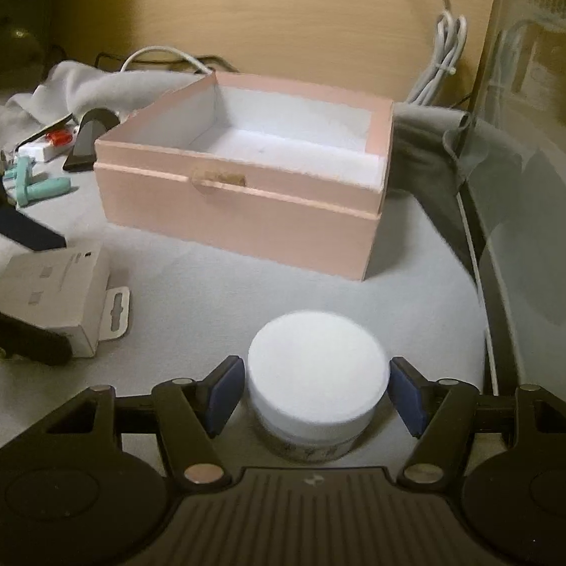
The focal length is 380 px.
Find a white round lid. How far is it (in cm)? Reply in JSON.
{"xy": [315, 365], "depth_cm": 12.8}
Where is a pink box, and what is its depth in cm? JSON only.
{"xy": [271, 169], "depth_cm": 20.6}
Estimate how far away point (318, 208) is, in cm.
21.4
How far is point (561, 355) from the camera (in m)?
0.122
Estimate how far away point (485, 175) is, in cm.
27.9
